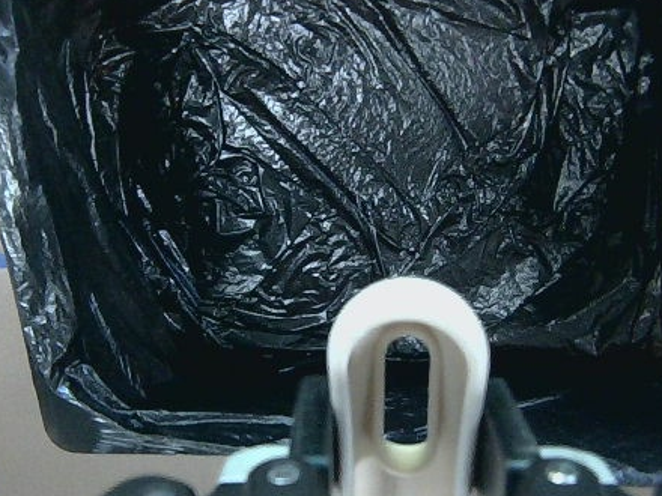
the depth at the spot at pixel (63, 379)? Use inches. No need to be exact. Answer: 12
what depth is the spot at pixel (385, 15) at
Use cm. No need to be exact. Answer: 34
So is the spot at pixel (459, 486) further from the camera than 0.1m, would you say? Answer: Yes.
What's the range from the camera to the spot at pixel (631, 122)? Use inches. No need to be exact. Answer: 13
